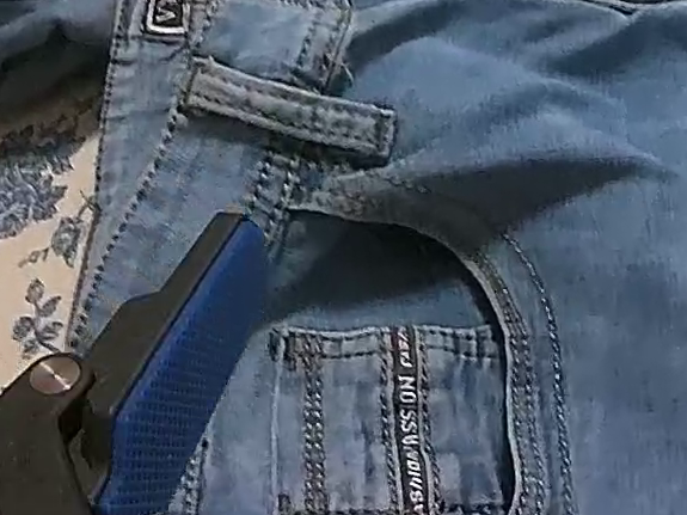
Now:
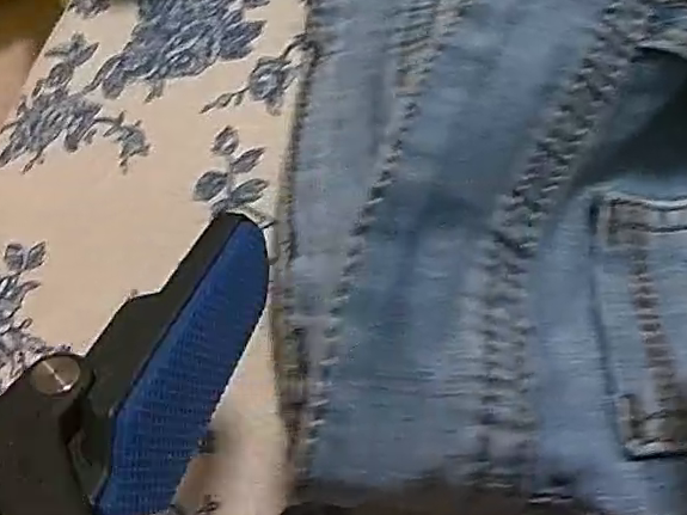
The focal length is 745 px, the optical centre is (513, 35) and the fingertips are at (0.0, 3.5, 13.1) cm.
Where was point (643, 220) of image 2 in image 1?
[318, 349]
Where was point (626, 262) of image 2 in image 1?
[301, 385]
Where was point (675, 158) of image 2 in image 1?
[358, 291]
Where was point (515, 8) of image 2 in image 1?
[183, 189]
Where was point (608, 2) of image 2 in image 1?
[258, 175]
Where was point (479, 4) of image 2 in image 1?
[154, 187]
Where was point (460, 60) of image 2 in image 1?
[138, 236]
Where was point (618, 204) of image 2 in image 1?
[294, 337]
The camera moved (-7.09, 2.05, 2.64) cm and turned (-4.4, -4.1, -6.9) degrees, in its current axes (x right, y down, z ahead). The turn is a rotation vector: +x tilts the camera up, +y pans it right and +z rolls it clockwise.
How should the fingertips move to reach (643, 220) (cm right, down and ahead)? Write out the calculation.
Match in image 1: (318, 349)
Lens distortion: too large to triangulate
Depth ≈ 14.9 cm
Right of the camera = (x − centre x) × depth / focal length = (643 − 513) × 14.9 / 745 = 2.6 cm
Down from the camera = (y − centre y) × depth / focal length = (220 − 35) × 14.9 / 745 = 3.7 cm
Offset = (right, down, depth) − fingertips = (2.6, 3.7, 14.9) − (0.0, 3.5, 13.1) = (2.6, 0.2, 1.8) cm
Between the fingers? no
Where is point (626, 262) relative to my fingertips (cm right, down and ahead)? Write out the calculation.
Match in image 1: (301, 385)
Lens distortion: too large to triangulate
Depth ≈ 14.1 cm
Right of the camera ≈ 2.2 cm
Down from the camera ≈ 4.5 cm
Offset = (right, down, depth) − fingertips = (2.2, 4.5, 14.1) − (0.0, 3.5, 13.1) = (2.2, 1.0, 1.0) cm
Between the fingers? maybe
